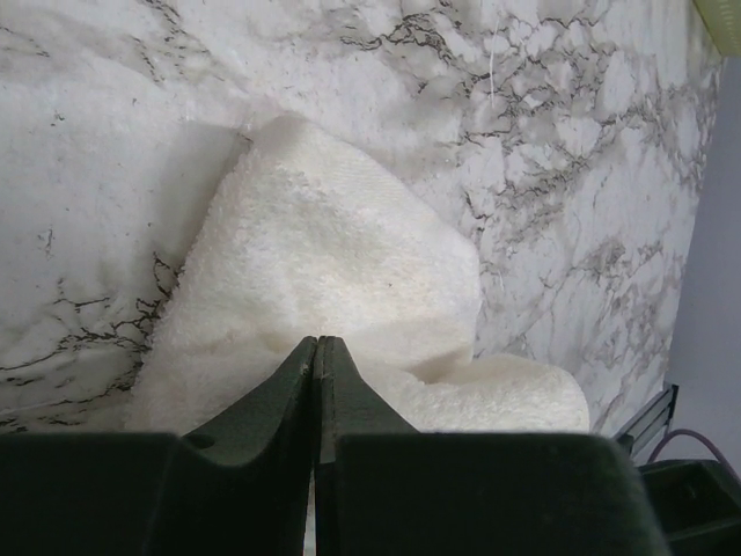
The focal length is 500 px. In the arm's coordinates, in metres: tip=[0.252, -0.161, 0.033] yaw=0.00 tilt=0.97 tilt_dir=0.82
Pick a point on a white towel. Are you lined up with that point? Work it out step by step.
White towel: pixel (328, 257)
Where the gripper would land if lowered straight down: (262, 327)
Gap right in the image ≈ 0.014 m
Gap up in the image ≈ 0.024 m
Image right, in the arm's axes = (cos(yaw), sin(yaw)) = (cos(0.00), sin(0.00)) = (1.000, 0.000)
Image up, in the arm's axes = (-sin(yaw), cos(yaw)) = (0.000, 1.000)
Move = gap right * image right + gap up * image up = 0.014 * (1.000, 0.000) + 0.024 * (0.000, 1.000) = (0.014, 0.024) m
Target = tip + move = (0.252, -0.161) + (0.014, 0.024) = (0.266, -0.137) m
Length of the move = sqrt(0.014^2 + 0.024^2) = 0.028 m
Lined up (within 0.02 m)? 0.028 >= 0.02, so no
